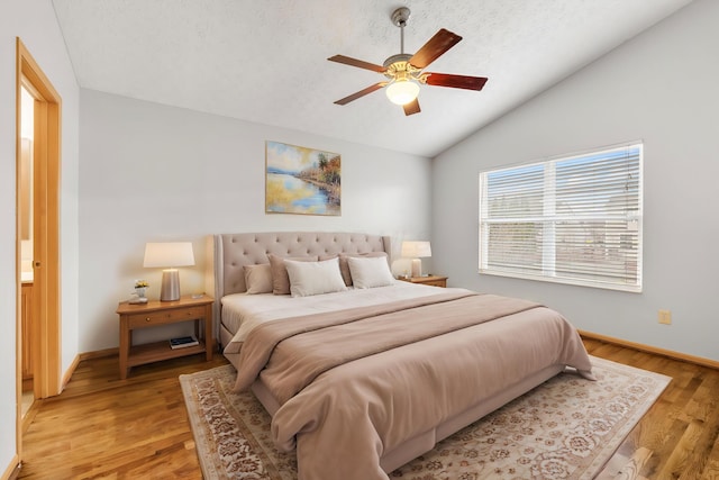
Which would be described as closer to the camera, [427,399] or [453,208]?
[427,399]

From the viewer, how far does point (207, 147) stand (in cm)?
347

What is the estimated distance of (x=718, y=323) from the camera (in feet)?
9.61

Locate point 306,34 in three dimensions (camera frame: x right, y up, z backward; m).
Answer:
(-0.44, 1.69, -2.70)

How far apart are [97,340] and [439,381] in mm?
3108

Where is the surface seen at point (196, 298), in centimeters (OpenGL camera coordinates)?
(-157, -56, -317)

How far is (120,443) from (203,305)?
1.29m

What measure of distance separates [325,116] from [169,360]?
3014 millimetres

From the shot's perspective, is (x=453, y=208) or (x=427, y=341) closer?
(x=427, y=341)

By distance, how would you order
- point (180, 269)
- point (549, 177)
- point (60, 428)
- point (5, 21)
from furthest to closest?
point (549, 177) > point (180, 269) > point (60, 428) > point (5, 21)

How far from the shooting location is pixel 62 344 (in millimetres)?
2467

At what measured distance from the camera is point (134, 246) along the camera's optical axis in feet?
10.2

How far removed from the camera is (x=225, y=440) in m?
1.88

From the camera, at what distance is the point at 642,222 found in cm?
336

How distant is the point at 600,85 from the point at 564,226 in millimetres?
1574

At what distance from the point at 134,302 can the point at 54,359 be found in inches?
26.1

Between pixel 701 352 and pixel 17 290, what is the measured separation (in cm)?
511

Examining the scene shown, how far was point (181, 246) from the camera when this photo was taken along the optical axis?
3002mm

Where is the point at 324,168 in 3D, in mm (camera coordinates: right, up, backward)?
(-456, 925, -4234)

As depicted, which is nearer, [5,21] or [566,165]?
[5,21]

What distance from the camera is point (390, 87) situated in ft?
7.51

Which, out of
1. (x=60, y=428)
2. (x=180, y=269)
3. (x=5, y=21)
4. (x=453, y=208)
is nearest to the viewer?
(x=5, y=21)

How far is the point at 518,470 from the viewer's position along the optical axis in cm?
166
